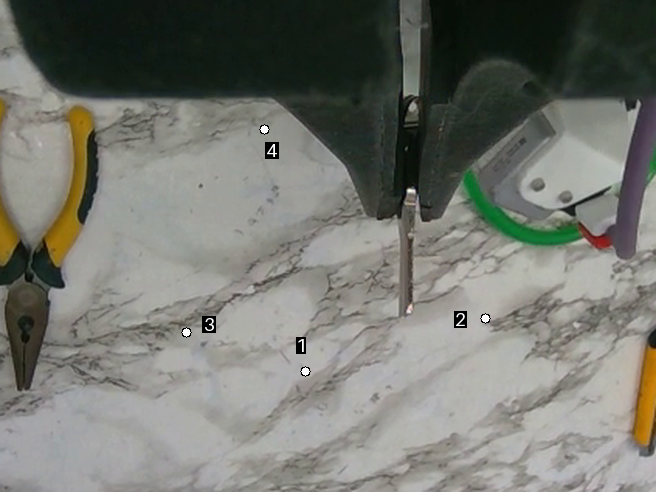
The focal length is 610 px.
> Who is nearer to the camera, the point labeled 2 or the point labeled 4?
The point labeled 4.
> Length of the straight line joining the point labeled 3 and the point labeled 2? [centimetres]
22.3 centimetres.
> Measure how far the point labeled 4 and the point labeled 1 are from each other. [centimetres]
16.8 centimetres.
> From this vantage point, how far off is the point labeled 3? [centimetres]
38.4 centimetres.
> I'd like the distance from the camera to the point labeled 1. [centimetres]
42.2 centimetres.
